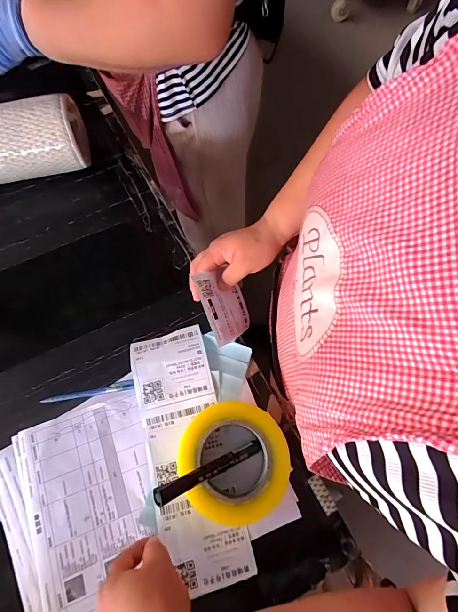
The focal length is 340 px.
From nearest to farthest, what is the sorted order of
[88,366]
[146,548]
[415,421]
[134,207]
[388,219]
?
[415,421] < [388,219] < [146,548] < [88,366] < [134,207]

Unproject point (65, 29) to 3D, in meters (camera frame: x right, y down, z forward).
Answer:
(-0.197, -0.331, 0.395)

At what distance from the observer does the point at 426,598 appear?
0.922ft

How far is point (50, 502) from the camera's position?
39.1 centimetres

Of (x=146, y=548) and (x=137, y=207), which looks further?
(x=137, y=207)

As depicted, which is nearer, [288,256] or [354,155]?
[354,155]

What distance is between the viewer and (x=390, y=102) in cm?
24.8

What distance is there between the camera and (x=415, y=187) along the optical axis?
0.21 metres

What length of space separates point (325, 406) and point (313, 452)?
4.0cm

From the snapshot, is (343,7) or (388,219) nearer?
(388,219)

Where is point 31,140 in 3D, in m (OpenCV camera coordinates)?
(-0.302, -0.254, 0.504)

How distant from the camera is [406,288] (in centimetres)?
20.8

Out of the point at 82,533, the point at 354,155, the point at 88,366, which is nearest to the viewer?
the point at 354,155

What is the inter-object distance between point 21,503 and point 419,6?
2827 millimetres

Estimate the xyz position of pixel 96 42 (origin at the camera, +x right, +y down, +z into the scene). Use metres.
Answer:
(-0.161, -0.318, 0.398)

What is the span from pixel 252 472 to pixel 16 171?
0.57 m

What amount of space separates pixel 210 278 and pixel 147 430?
211 millimetres

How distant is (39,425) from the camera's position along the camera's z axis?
0.42 meters

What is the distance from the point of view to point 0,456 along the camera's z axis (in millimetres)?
410

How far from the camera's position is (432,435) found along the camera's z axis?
0.17m

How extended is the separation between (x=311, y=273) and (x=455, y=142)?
0.14 metres

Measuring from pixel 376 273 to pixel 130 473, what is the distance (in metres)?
0.36

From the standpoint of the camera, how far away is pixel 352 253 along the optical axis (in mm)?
250
